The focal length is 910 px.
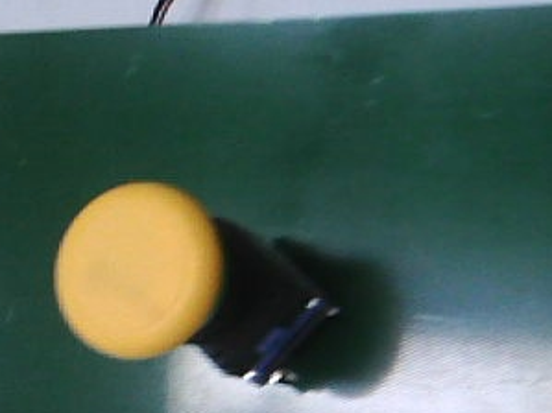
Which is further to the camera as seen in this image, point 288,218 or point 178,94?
point 178,94

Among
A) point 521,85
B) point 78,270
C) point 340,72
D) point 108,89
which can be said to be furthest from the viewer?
point 108,89

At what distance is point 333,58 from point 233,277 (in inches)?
3.42

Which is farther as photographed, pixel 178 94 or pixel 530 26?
pixel 178 94

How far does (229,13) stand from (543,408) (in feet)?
0.689

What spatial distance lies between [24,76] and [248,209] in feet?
0.309

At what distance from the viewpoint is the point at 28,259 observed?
0.957 feet

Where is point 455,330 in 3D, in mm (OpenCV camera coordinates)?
(47, 33, 236)

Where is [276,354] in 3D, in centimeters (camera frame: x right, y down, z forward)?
(0.0, 3.7, 22.2)

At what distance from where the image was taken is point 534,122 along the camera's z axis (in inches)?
9.47

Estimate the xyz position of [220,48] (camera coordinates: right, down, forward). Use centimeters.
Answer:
(-1.7, -4.8, 28.2)

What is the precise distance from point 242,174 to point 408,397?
0.269ft

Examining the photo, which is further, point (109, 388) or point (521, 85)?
point (109, 388)

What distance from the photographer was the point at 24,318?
287 mm

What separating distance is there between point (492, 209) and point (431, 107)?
3.4cm

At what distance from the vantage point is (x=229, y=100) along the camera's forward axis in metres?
0.277

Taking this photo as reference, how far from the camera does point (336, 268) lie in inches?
9.93

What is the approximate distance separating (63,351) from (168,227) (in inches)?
4.24

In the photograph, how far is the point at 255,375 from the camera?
224 millimetres

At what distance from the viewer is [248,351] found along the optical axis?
0.218 meters

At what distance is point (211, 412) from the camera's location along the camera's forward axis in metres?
0.257

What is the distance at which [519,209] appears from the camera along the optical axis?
23.7 cm

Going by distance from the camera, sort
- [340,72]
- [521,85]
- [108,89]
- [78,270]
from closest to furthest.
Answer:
[78,270] → [521,85] → [340,72] → [108,89]
